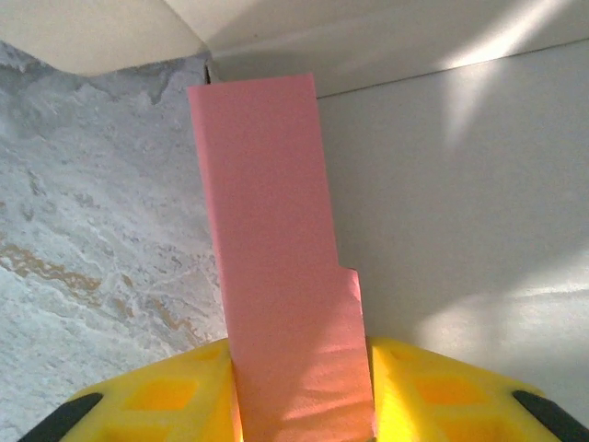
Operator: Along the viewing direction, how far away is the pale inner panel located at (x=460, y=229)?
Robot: That's 10.8 cm.
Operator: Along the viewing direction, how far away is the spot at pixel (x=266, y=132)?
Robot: That's 8.0 cm.
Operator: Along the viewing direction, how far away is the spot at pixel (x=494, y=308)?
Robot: That's 10.6 cm.
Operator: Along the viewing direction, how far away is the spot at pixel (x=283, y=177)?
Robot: That's 8.1 cm.
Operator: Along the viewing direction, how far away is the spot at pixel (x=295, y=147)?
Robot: That's 8.1 cm.
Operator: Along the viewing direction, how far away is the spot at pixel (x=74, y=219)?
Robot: That's 12.8 cm.
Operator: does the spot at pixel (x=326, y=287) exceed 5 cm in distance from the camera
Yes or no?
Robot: yes
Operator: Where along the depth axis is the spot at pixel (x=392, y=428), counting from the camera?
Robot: It's about 6.9 cm away.
